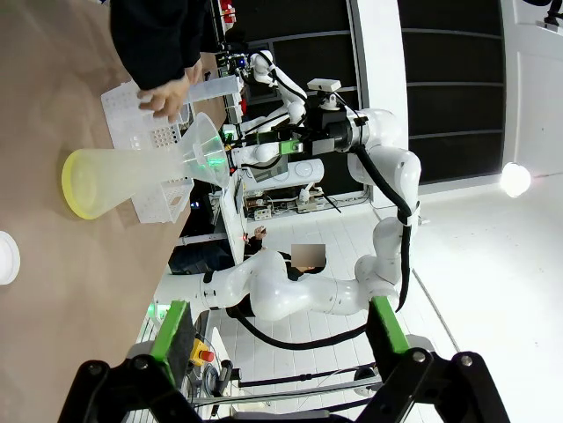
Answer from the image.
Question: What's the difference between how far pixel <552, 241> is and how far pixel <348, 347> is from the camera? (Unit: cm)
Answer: 53

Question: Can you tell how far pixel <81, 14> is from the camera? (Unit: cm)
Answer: 39

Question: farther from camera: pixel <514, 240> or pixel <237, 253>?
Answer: pixel <514, 240>

